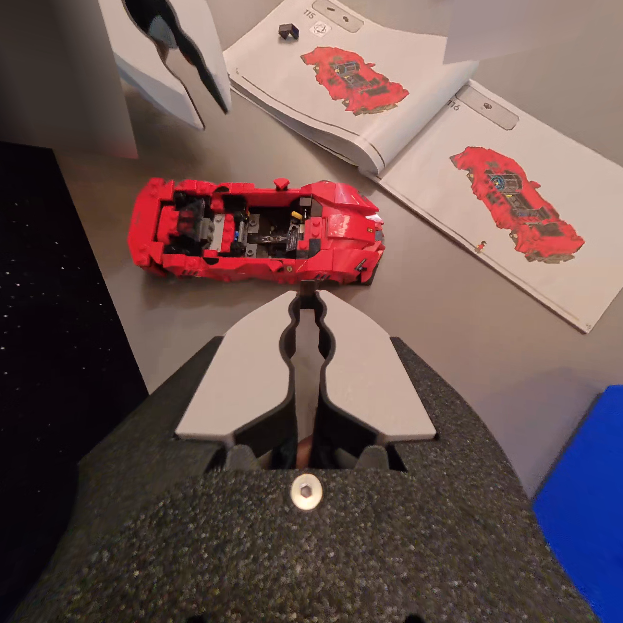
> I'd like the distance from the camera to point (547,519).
Approx. 13.5cm.
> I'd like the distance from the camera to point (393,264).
Approx. 19.2cm.
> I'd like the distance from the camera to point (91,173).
Approx. 22.6cm.
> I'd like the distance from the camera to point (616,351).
Approx. 16.9cm.
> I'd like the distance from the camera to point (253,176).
Approx. 21.5cm.
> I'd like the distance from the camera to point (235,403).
Approx. 7.1cm.
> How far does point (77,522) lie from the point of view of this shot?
Approx. 4.9cm.
